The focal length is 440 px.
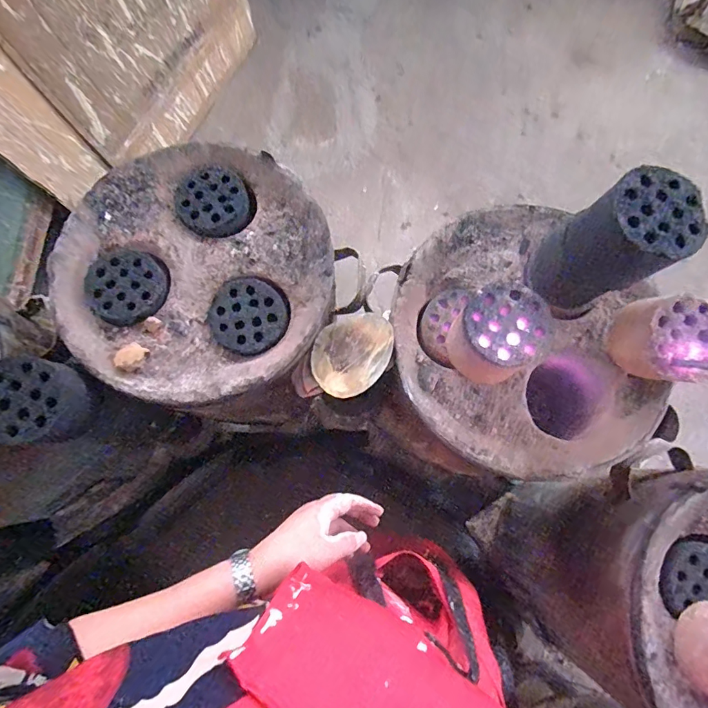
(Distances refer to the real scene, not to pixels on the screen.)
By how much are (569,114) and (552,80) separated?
0.161 meters

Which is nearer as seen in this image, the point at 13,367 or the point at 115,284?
the point at 13,367

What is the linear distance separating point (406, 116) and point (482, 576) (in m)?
1.534

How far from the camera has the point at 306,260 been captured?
1.986 ft

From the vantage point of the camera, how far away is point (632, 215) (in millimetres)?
434

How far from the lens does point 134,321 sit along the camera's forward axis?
1.905ft

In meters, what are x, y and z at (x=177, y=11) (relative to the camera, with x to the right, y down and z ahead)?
(-0.554, -1.074, 1.391)

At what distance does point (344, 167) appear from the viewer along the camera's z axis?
5.284 ft

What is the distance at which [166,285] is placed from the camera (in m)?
0.599

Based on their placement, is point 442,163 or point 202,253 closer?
point 202,253

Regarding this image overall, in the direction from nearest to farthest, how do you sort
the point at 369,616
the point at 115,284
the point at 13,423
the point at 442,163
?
the point at 369,616, the point at 13,423, the point at 115,284, the point at 442,163

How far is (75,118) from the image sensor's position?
1262mm

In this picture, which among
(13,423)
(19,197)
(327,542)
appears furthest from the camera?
(19,197)

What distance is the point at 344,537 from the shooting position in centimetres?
42.7

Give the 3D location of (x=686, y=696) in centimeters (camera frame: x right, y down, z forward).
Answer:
(37.6, 38.7, 50.2)

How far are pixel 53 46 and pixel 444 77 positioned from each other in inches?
50.47

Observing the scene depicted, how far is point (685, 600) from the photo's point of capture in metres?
0.520

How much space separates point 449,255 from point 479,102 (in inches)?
54.57

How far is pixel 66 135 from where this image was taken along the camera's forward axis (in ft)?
4.140

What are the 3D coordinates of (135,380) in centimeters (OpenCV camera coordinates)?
(-27.3, 3.3, 55.3)

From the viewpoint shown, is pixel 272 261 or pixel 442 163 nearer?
pixel 272 261

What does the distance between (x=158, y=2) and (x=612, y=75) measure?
5.564 ft

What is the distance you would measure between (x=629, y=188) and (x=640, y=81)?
6.093ft
